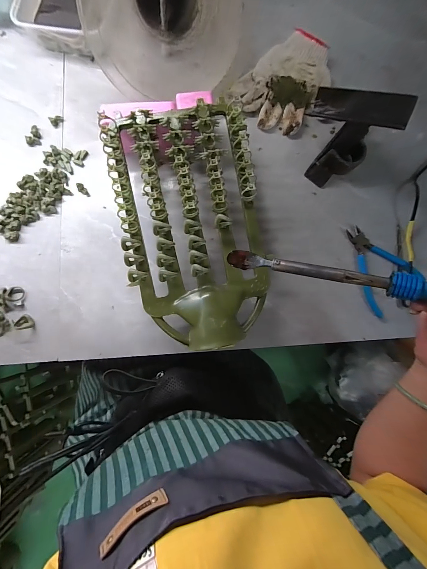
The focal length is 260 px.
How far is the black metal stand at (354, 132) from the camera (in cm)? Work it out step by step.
Endpoints: (305, 111), (413, 111)
True span: about 16.6 cm
Span in pixels = 413 - 305 = 108 px
Distance = focal length * true span / span in pixels = 260 * 16.6 / 108 = 40.0 cm
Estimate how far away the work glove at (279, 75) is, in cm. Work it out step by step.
Endpoints: (247, 114), (323, 41)
True span: about 18.5 cm
Span in pixels = sqrt((323 - 247)^2 + (114 - 41)^2) = 105 px
Distance = focal length * true span / span in pixels = 260 * 18.5 / 105 = 45.8 cm
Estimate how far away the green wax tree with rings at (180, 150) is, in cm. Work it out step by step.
Endpoints: (180, 94), (221, 349)
True span: about 35.1 cm
Span in pixels = sqrt((221 - 180)^2 + (349 - 94)^2) = 258 px
Distance = focal length * true span / span in pixels = 260 * 35.1 / 258 = 35.4 cm
